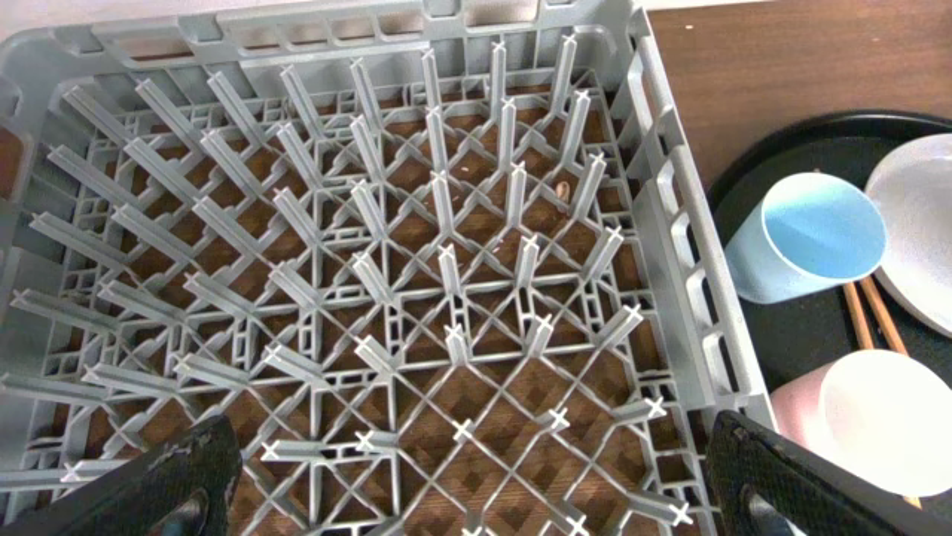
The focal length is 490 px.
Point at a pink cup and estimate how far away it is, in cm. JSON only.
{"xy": [864, 411], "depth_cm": 26.5}
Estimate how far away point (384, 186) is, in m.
0.41
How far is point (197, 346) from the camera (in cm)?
36.4
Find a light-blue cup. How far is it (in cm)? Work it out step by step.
Location: (808, 243)
Edges: (786, 177), (819, 290)
Span in the image = √((819 − 786)² + (290 − 177)²) = 118 px
Physical span ≈ 7.6 cm
Distance from the camera = focal length × physical span / span in the image = 490 × 7.6 / 118 = 31.6 cm
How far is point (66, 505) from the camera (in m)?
0.06
